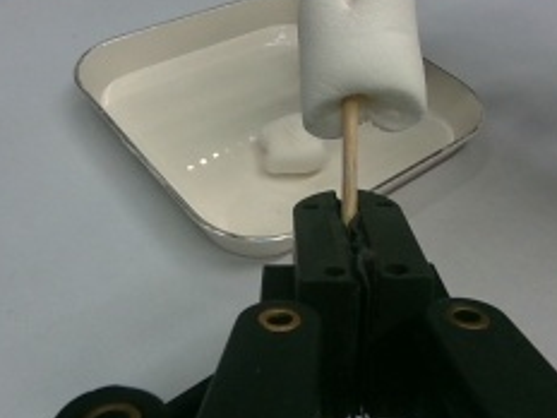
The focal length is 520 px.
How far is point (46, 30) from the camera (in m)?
0.294
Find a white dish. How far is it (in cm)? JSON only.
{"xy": [188, 80], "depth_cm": 26.8}
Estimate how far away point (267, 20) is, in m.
0.304
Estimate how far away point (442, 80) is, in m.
0.256
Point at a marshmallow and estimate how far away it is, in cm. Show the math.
Position in the image: (361, 58)
Edges: (301, 53), (416, 42)
Size in the image = √((416 − 301)² + (53 − 42)²) = 116 px
True size ≈ 2.7 cm
Depth = focal length × true size ÷ size in the image = 520 × 2.7 ÷ 116 = 12.1 cm
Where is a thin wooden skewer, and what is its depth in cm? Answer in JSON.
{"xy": [351, 207], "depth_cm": 10.6}
